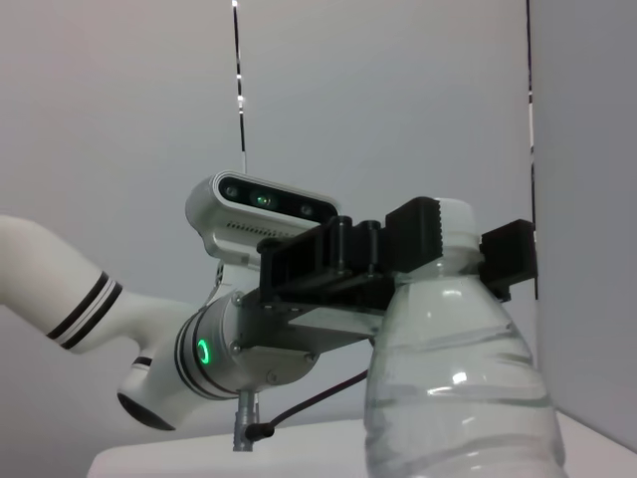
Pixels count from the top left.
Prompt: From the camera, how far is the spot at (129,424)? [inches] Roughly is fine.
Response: 31

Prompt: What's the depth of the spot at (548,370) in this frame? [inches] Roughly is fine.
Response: 34

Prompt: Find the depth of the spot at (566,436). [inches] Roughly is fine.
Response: 29

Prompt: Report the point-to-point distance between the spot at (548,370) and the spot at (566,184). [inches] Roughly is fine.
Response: 10

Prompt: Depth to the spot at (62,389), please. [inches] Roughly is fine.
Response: 31

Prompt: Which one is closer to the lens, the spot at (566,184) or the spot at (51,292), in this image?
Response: spot at (51,292)

